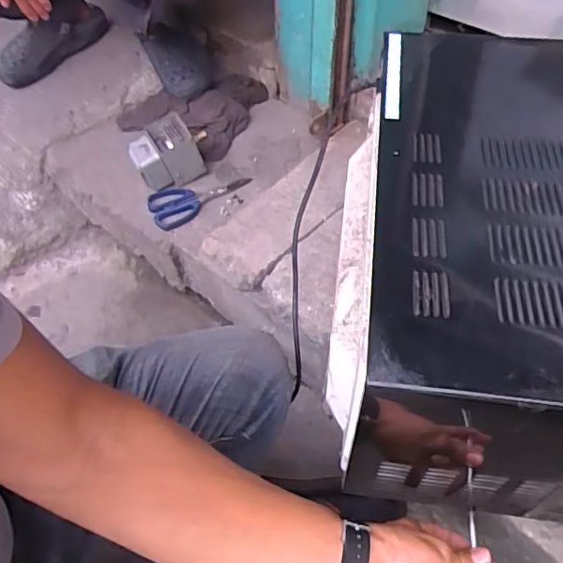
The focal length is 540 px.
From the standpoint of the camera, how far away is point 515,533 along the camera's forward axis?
21.97 inches

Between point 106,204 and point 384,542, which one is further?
point 106,204

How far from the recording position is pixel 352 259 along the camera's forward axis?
1.558 ft

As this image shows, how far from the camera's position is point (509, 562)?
631 millimetres

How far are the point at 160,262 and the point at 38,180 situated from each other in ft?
1.02

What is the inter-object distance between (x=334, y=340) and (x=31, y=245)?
2.579 ft

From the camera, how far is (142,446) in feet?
1.34

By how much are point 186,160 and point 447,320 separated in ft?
2.04

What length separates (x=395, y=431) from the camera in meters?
0.51

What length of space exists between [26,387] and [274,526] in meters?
0.22

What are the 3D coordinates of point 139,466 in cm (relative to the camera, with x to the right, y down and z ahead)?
(-10.6, 13.8, 40.1)

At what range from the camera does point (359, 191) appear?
1.720 ft

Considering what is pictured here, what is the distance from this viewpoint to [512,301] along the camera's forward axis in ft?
1.26

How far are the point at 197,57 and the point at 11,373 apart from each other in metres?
0.85

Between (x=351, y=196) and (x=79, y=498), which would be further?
(x=351, y=196)

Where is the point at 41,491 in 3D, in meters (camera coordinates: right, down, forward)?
(-0.168, 0.147, 0.376)

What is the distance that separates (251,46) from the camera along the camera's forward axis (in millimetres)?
1045

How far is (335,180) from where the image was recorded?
33.54 inches

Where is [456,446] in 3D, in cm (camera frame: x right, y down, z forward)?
(17.0, 16.0, 52.2)

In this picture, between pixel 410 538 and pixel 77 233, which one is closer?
pixel 410 538

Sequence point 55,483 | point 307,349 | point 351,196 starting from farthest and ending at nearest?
1. point 307,349
2. point 351,196
3. point 55,483

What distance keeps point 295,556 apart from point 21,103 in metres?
1.00

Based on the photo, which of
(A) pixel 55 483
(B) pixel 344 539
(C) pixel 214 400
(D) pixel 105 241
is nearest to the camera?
(A) pixel 55 483
